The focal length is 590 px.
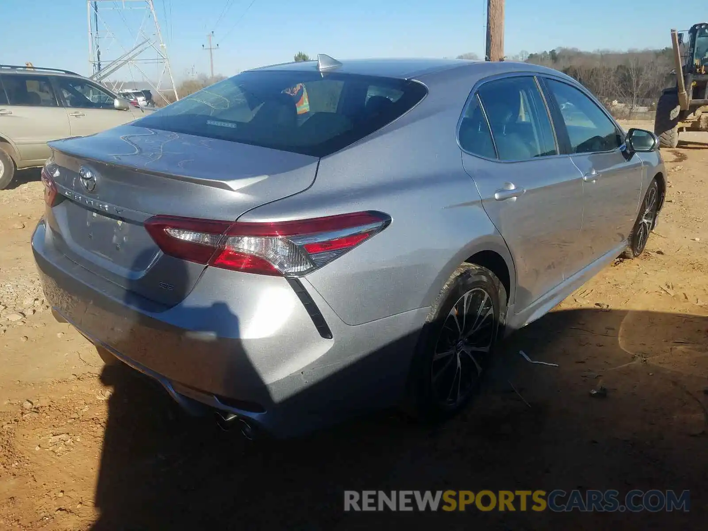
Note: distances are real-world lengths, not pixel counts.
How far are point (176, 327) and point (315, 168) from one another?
0.73 m

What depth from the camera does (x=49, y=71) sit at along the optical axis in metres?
9.31

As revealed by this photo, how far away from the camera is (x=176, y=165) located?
2.10 meters

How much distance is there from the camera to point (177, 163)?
2.12 meters

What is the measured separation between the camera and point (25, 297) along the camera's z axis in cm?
417

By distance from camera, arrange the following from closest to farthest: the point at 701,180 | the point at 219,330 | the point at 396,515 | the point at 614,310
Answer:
the point at 219,330 → the point at 396,515 → the point at 614,310 → the point at 701,180

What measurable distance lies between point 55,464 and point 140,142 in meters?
1.41

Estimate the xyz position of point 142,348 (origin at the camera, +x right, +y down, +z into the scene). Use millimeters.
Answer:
(-770, 300, 2135)

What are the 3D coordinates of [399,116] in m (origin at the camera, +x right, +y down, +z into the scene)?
(0.19, -0.63, 2.48)

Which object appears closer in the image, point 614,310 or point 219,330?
point 219,330

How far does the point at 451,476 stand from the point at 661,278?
10.3 ft

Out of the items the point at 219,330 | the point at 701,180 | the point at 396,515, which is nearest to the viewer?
the point at 219,330

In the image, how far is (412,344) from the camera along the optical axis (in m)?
2.34

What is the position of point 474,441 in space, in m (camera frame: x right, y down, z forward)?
(0.55, 0.80, 2.67)

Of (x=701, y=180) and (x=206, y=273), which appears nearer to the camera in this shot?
(x=206, y=273)

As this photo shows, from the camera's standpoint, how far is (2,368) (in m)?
3.26

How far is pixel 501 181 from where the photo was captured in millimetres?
2789

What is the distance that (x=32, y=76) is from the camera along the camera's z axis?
359 inches

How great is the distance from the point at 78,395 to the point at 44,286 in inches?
25.9

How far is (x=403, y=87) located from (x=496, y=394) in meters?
1.62

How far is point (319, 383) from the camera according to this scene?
2043mm

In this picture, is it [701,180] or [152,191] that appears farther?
[701,180]

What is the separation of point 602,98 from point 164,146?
90.7 ft
